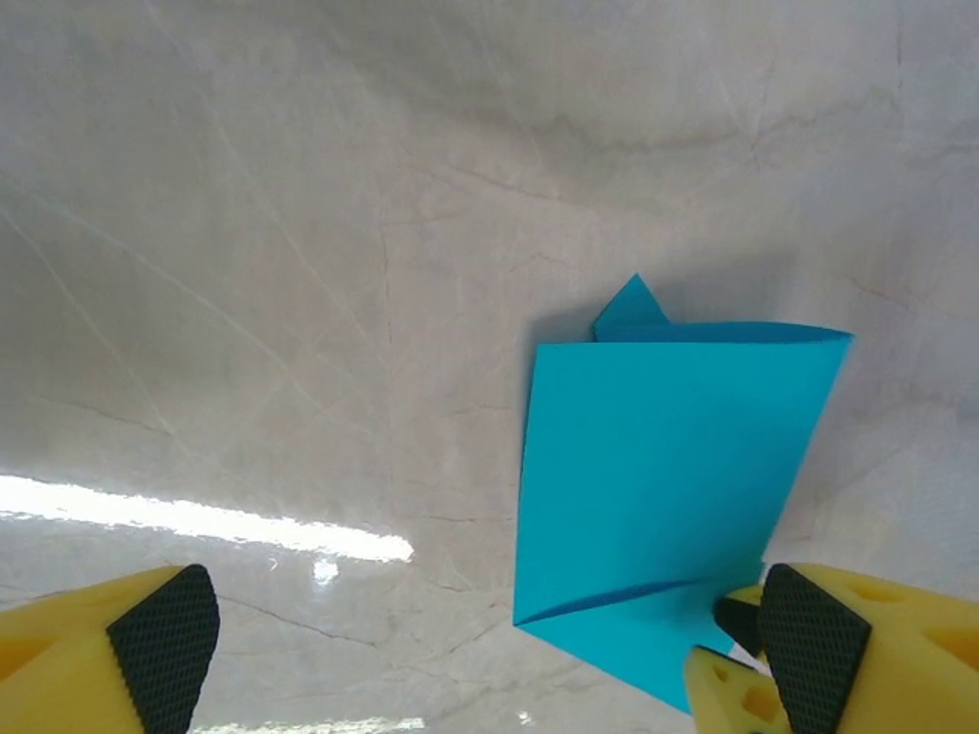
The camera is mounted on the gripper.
Along the gripper's pointing direction, the teal-blue paper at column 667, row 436 lies ahead of the fingertips by 8.7cm.
